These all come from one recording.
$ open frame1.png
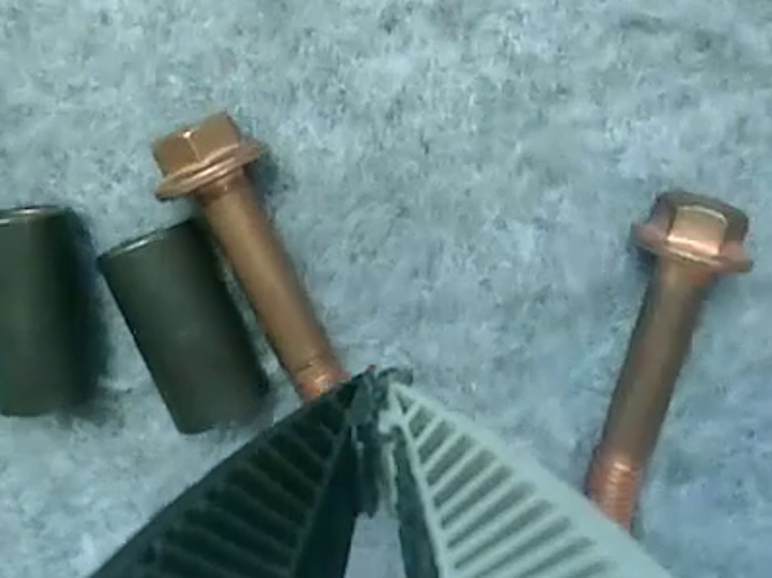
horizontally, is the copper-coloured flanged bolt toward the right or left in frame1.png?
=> left
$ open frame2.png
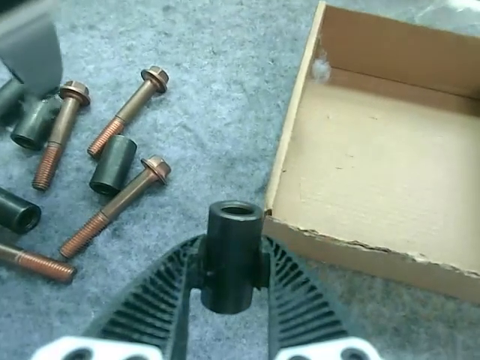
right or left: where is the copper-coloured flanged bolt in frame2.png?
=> left
